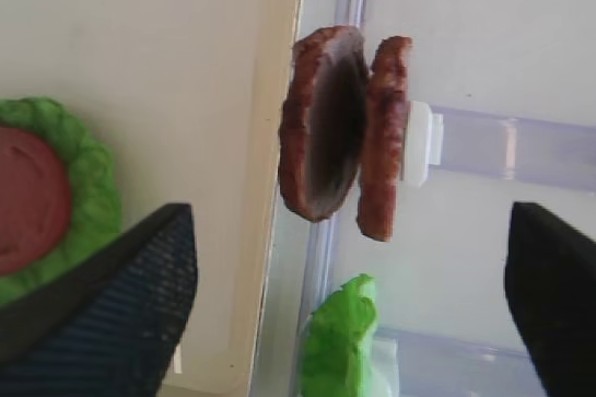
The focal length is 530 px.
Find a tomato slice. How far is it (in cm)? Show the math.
Pixel: (34, 183)
Endpoints: (35, 137), (35, 259)
Span in pixels = 259 - 137 = 122 px
True span: about 6.4 cm
Depth = focal length * true span / span in pixels = 530 * 6.4 / 122 = 27.8 cm
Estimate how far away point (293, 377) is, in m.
0.300
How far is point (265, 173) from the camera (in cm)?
29.8
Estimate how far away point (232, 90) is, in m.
0.298
